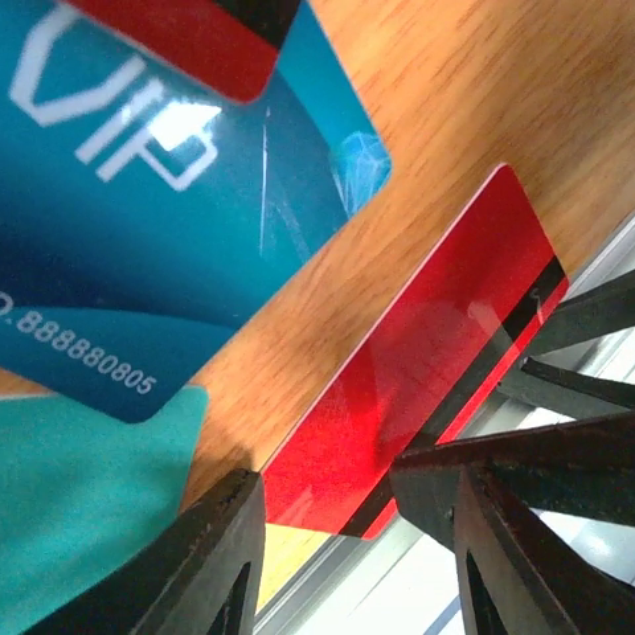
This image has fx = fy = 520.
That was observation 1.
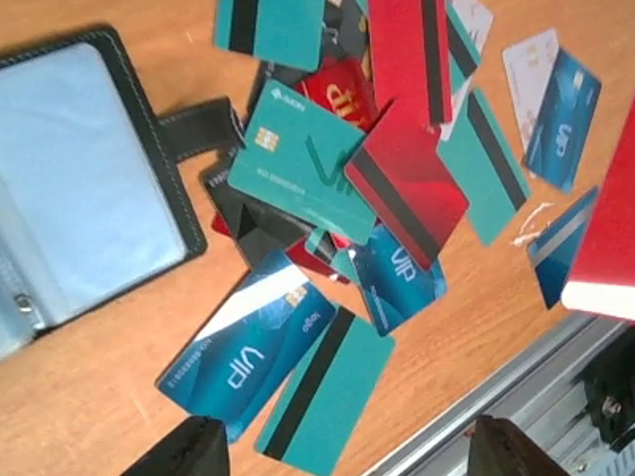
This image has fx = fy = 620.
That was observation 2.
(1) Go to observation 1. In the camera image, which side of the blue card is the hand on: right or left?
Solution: right
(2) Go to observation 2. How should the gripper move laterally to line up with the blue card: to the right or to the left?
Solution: right
